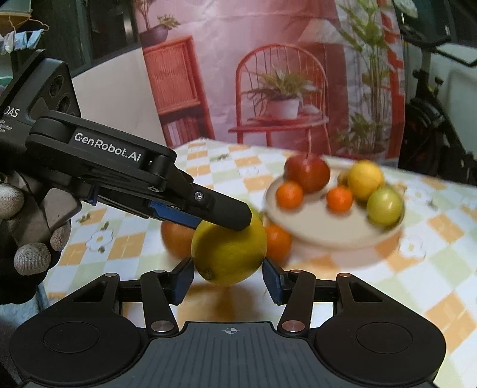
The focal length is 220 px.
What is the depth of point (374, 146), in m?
0.97
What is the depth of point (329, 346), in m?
0.05
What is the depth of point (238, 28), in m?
0.67
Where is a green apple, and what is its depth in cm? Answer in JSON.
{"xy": [385, 205], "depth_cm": 21.8}
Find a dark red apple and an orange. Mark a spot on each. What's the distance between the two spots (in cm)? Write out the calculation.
Dark red apple: at (310, 171), depth ~ 28.9 cm
Orange: at (338, 197), depth ~ 26.4 cm
Gap in the image plane ~ 4.7 cm
Depth gap = 28.9 - 26.4 = 2.5 cm
Distance = sqrt(gap in the image plane**2 + depth gap**2) = sqrt(4.7**2 + 2.5**2) = 5.3 cm
